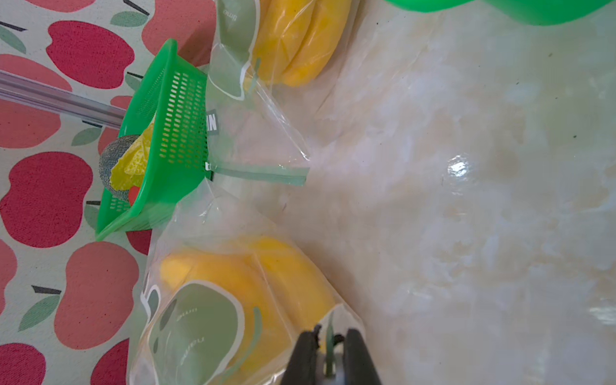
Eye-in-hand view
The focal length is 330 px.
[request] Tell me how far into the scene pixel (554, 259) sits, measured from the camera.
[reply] 14.9 centimeters
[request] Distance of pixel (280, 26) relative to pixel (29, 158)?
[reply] 68.2 centimeters
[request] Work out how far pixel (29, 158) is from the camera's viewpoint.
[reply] 68.0 centimeters
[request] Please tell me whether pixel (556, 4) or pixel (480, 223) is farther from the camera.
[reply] pixel (480, 223)
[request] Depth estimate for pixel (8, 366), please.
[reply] 58.6 centimeters
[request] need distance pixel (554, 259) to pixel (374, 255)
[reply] 10.8 centimeters
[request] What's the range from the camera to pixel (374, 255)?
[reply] 23.3 centimeters
